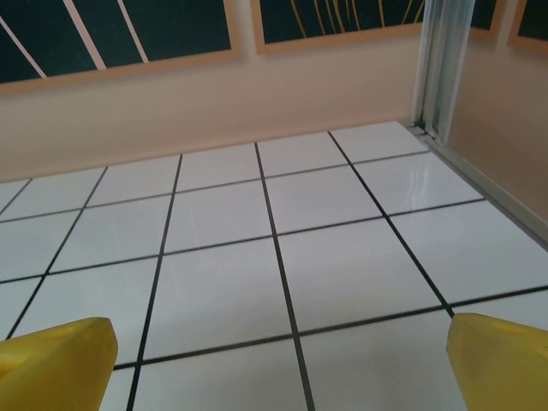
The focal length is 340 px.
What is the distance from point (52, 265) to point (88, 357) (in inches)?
10.26

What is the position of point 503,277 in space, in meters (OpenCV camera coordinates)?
(0.158, 0.047, 0.230)

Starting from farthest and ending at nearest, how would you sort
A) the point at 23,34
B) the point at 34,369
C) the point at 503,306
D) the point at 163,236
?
the point at 23,34 → the point at 163,236 → the point at 503,306 → the point at 34,369

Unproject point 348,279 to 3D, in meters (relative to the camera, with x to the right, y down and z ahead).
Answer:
(0.054, 0.051, 0.245)

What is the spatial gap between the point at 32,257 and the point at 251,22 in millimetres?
351

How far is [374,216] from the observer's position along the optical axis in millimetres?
300

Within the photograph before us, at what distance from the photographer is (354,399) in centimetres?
17.8

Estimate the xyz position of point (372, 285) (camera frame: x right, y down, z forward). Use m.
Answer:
(0.069, 0.054, 0.238)

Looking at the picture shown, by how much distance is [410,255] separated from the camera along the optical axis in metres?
0.257

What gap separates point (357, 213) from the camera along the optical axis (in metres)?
0.306

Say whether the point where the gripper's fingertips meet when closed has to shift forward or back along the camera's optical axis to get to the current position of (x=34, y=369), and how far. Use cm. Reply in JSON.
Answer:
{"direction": "back", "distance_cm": 2.8}

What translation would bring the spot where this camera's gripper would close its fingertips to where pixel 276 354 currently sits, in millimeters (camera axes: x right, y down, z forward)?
(-1, 53, 111)

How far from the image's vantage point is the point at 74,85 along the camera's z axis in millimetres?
426

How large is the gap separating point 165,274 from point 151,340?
0.059 m

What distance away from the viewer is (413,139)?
1.355 ft

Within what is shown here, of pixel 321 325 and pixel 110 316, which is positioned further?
pixel 110 316

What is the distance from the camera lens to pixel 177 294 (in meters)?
0.252

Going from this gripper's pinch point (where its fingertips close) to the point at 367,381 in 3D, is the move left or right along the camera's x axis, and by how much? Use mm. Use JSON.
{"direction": "right", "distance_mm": 50}

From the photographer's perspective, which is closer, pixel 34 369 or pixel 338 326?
pixel 34 369

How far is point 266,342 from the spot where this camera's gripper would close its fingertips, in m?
0.129

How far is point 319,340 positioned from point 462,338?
5.23 inches

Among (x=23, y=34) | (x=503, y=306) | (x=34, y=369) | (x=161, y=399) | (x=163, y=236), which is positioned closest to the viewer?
(x=34, y=369)

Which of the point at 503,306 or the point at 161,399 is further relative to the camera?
the point at 503,306

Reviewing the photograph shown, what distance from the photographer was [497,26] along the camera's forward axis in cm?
36.3

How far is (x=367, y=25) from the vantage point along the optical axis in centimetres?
42.9

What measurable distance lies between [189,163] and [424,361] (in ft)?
1.098

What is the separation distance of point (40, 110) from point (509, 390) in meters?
0.536
